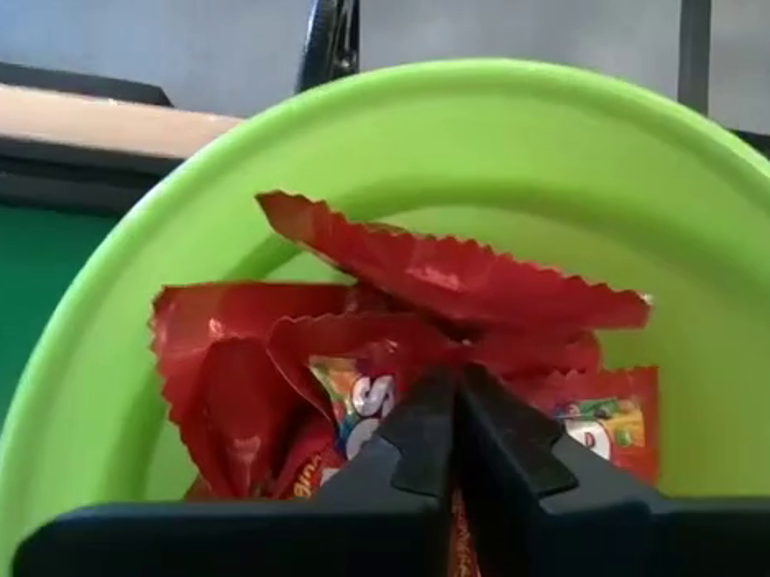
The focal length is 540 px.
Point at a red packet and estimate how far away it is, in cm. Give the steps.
Location: (447, 273)
Edges: (435, 312), (457, 240)
Size in the image = sqrt((457 - 435)**2 + (312 - 240)**2) = 75 px
Real size ~ 1.4 cm
Depth = focal length * real size / size in the image = 540 * 1.4 / 75 = 10.1 cm
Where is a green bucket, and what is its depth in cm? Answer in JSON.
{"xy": [531, 156], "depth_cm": 10.6}
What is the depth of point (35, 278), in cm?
18.6
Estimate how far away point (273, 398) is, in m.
0.098
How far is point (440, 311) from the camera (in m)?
0.099
